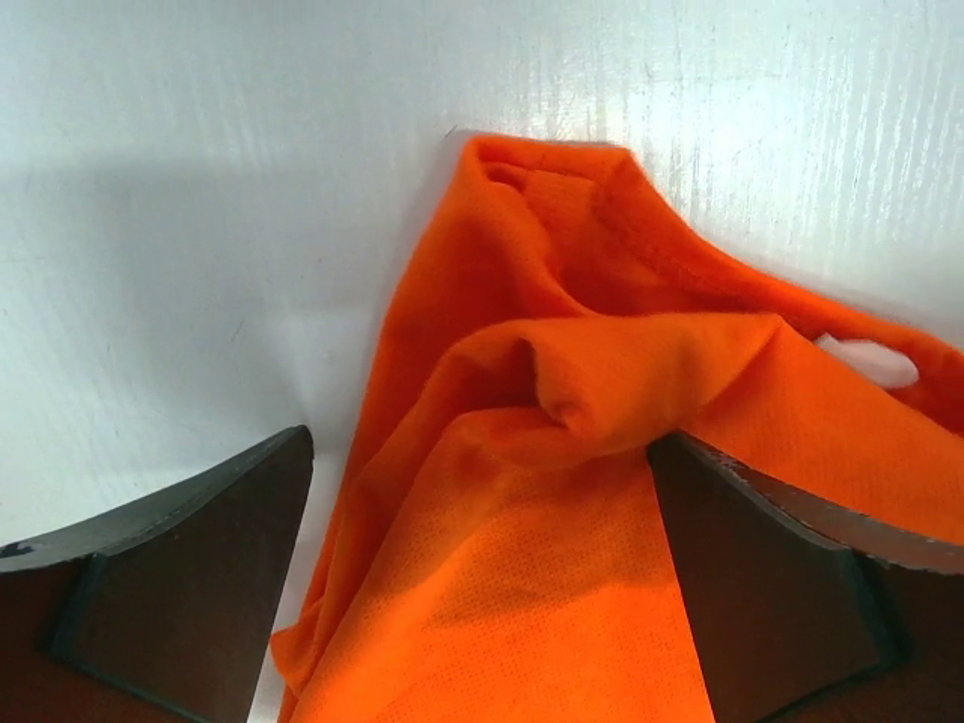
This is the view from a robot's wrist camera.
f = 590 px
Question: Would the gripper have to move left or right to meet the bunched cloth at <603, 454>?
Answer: The bunched cloth at <603, 454>? right.

